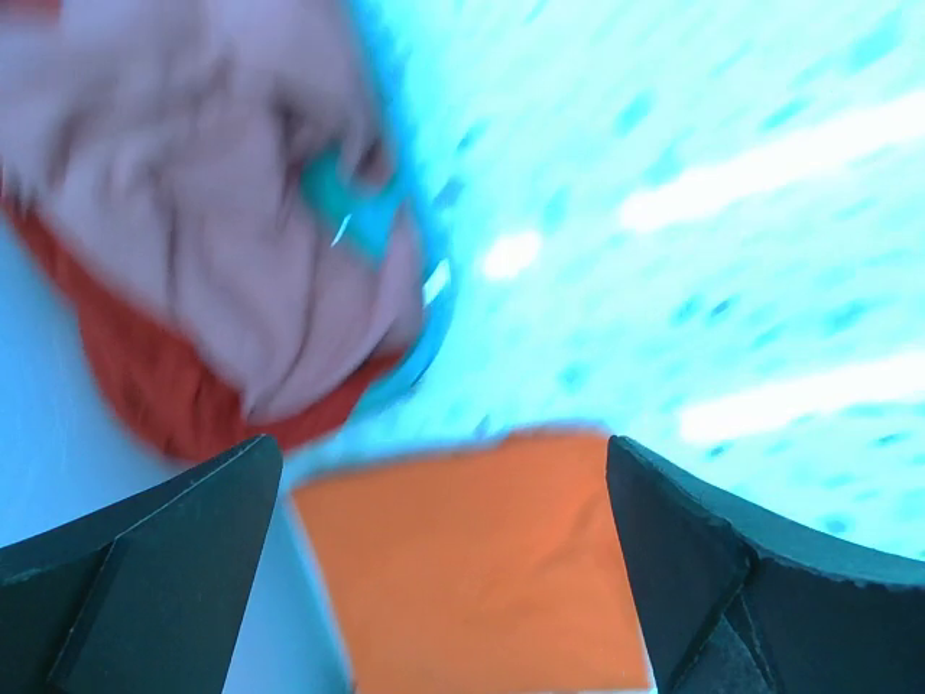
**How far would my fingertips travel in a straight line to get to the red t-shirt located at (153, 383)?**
Approximately 0.284 metres.

